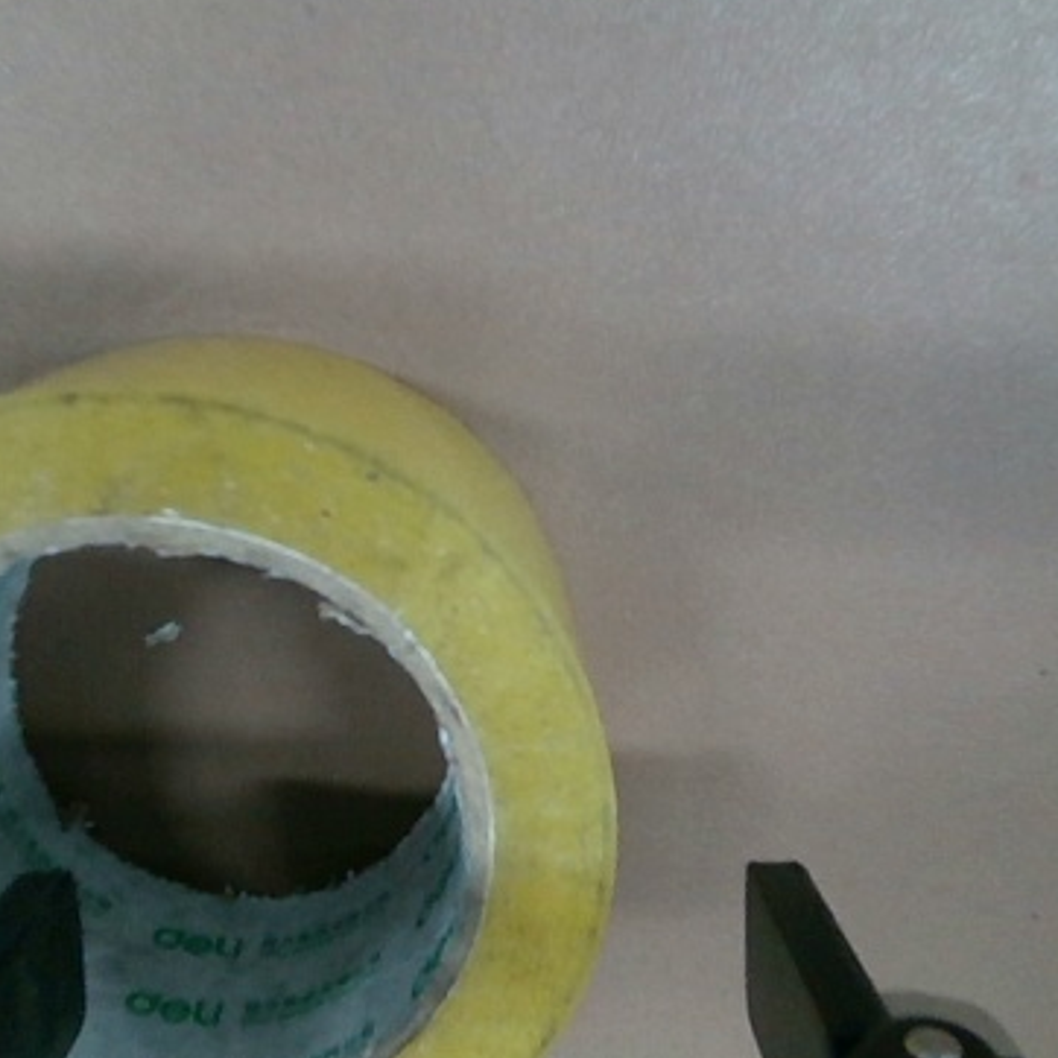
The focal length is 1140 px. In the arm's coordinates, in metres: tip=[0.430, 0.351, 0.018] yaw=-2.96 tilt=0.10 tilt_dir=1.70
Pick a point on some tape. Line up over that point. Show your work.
Tape: at (349, 1024)
Going straight down, the gripper lands at: (415, 886)
Error right in the image ≈ -0.009 m
Error up in the image ≈ -0.014 m
Image right, in the arm's axes = (cos(yaw), sin(yaw)) = (cos(-2.96), sin(-2.96)) = (-0.984, -0.181)
Image up, in the arm's axes = (-sin(yaw), cos(yaw)) = (0.181, -0.984)
Move = error right × image right + error up × image up = -0.009 × (-0.984, -0.181) + (-0.014) × (0.181, -0.984) = (0.006, 0.015) m
Target = tip + move = (0.430, 0.351) + (0.006, 0.015) = (0.436, 0.366) m
Distance to move = √(0.006² + 0.015²) = 0.016 m
Lined up already (within 0.02 m)? 0.016 < 0.02, so yes
